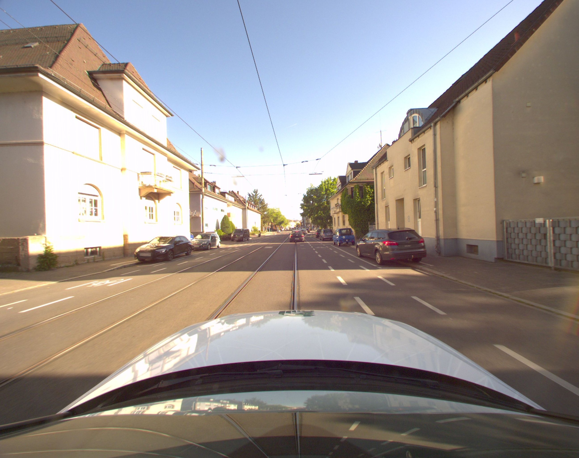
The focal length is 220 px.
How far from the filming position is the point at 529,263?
7555 mm

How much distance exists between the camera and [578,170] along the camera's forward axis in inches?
322

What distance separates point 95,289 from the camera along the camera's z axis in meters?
6.30

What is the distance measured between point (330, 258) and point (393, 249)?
3.43m

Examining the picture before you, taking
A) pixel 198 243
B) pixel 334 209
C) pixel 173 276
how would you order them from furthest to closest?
pixel 334 209
pixel 198 243
pixel 173 276

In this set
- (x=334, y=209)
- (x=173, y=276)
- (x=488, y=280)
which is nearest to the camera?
(x=488, y=280)

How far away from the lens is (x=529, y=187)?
27.0 feet

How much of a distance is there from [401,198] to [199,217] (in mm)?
25857

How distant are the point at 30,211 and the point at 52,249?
6.35 ft

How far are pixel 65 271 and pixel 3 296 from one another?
12.3 ft

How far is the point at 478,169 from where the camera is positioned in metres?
8.90

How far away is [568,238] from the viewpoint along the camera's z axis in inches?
244

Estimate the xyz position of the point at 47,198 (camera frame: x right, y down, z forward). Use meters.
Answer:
(-11.29, -1.32, 9.92)

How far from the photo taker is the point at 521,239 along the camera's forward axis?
296 inches

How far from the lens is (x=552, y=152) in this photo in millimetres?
8186

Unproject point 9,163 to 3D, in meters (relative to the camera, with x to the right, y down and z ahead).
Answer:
(-13.05, -2.90, 9.94)

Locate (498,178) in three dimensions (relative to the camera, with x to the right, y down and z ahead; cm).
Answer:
(776, -185, 822)

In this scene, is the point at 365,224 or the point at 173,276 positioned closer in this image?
the point at 173,276

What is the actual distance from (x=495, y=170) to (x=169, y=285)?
12072 millimetres

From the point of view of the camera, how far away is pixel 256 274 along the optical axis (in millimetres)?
7503

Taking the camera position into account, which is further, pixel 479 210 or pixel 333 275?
pixel 479 210

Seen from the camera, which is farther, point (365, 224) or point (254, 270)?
point (365, 224)

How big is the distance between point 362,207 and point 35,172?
25.6 meters
